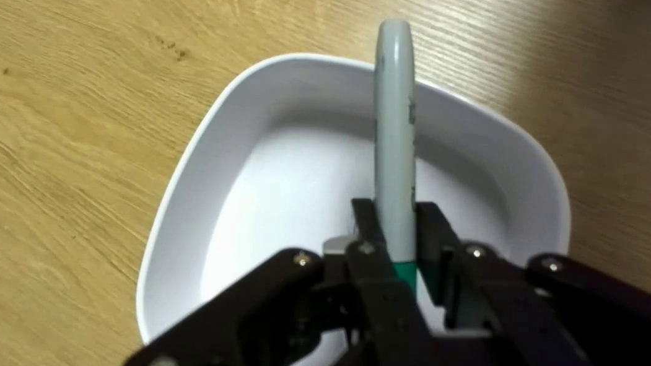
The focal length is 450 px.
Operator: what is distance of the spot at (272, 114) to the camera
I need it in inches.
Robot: approx. 10.3in
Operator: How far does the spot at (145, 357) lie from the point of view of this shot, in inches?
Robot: approx. 3.3in
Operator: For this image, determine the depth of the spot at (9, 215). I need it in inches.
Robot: approx. 11.6in
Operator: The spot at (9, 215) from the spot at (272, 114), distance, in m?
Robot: approx. 0.195m
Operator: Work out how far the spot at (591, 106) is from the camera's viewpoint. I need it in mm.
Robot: approx. 255mm
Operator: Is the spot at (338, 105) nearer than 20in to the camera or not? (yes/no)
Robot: yes
